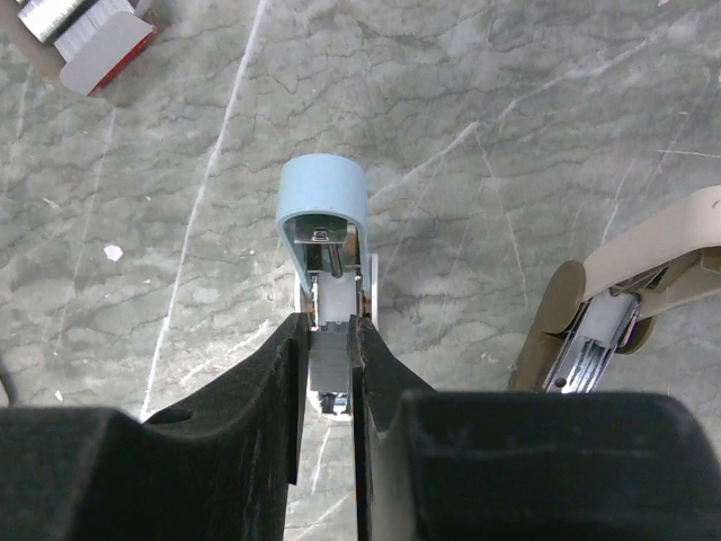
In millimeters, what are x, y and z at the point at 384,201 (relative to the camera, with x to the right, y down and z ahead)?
(9, -25, 178)

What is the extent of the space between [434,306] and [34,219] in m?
0.159

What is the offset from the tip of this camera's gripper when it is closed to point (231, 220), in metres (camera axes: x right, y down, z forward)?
(-0.039, -0.037, 0.033)

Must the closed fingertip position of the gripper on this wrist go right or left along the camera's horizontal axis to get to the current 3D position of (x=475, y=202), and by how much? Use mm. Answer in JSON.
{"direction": "right", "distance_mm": 51}

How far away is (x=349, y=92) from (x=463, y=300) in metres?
0.086

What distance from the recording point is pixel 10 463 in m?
0.031

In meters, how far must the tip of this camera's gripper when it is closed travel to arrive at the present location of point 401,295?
0.044

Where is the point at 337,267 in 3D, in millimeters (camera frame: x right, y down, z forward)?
(-7, -1, 140)

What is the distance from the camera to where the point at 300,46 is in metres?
0.169

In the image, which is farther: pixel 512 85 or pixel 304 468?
pixel 304 468

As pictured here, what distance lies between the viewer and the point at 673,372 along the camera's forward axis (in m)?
0.186

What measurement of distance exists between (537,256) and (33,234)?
7.63 inches

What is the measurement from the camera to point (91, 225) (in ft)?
0.609

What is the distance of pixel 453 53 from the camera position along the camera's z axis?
167 millimetres

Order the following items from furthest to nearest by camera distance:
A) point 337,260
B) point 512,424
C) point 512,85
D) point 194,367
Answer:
1. point 194,367
2. point 512,85
3. point 337,260
4. point 512,424

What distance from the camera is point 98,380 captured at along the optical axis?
0.199 m

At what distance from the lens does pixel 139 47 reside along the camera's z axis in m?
0.165

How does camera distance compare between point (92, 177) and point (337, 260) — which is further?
point (92, 177)

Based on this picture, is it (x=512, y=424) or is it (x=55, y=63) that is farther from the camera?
(x=55, y=63)

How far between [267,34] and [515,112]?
90 mm

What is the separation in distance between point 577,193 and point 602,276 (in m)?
0.039

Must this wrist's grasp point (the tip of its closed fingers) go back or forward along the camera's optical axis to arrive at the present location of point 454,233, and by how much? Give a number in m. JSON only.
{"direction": "forward", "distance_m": 0.030}

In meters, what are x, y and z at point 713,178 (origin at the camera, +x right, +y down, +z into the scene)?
(0.123, -0.032, 0.171)

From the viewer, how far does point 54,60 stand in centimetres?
16.9

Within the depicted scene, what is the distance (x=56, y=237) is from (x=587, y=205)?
0.200 metres

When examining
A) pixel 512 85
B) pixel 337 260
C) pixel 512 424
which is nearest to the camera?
pixel 512 424

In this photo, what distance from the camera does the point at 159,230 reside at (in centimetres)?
18.5
